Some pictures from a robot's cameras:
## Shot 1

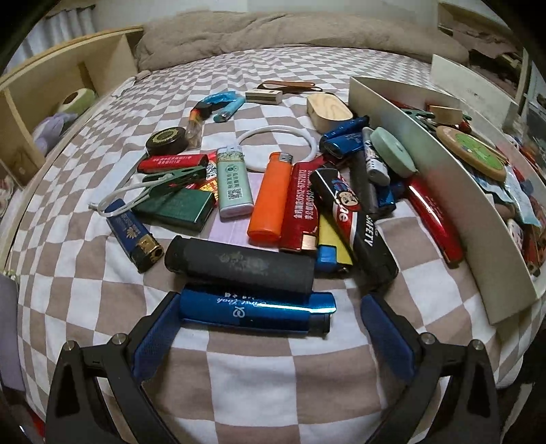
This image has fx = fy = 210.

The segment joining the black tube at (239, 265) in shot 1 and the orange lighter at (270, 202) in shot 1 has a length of 4.8 cm.
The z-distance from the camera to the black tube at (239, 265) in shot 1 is 9.4 cm.
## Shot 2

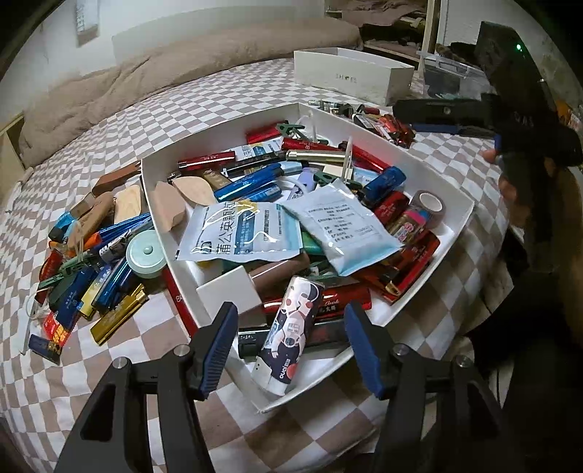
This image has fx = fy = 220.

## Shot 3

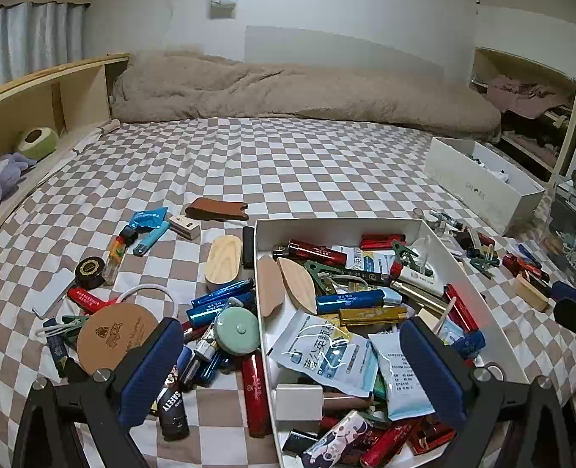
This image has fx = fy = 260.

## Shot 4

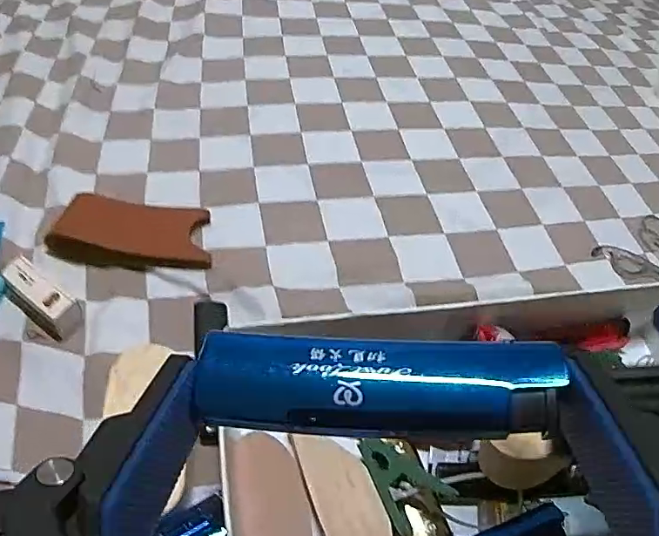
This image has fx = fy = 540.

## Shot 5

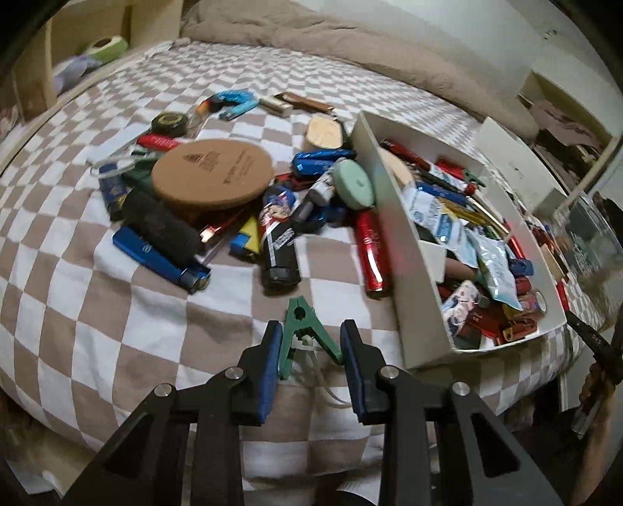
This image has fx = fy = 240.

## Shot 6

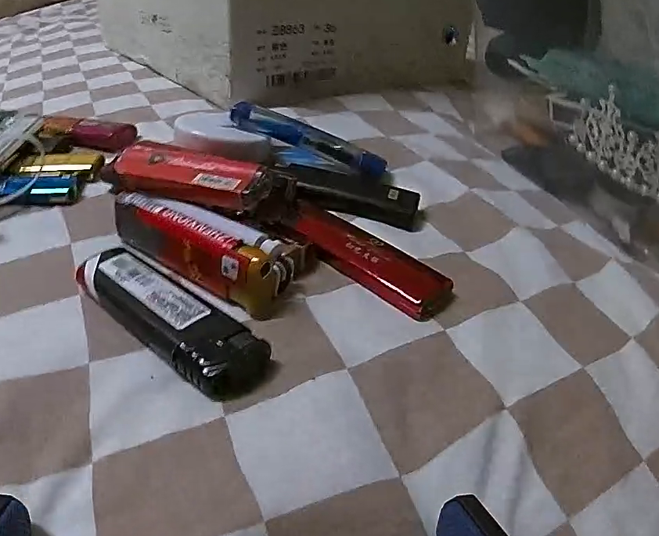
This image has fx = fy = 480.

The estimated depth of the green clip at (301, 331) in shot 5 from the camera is 11.9 cm.
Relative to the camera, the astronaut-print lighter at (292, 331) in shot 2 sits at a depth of 13.7 cm.
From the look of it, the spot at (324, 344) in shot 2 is 14.2 cm from the camera.
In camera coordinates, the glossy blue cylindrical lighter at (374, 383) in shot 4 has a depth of 10.6 cm.
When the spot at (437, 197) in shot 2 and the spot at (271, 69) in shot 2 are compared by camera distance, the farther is the spot at (271, 69) in shot 2.
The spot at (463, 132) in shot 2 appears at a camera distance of 15.8 cm.
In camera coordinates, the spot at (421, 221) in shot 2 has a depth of 19.0 cm.
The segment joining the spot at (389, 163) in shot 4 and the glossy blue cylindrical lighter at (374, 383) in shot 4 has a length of 30.9 cm.
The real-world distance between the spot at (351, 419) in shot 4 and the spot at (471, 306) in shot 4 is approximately 16.7 cm.
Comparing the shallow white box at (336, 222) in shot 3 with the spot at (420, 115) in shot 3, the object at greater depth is the spot at (420, 115) in shot 3.
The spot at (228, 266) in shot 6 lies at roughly 16.1 cm from the camera.
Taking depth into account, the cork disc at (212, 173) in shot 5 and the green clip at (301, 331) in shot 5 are 12.5 cm apart.
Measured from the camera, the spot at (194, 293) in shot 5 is 13.3 cm away.
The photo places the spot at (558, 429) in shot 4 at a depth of 10.5 cm.
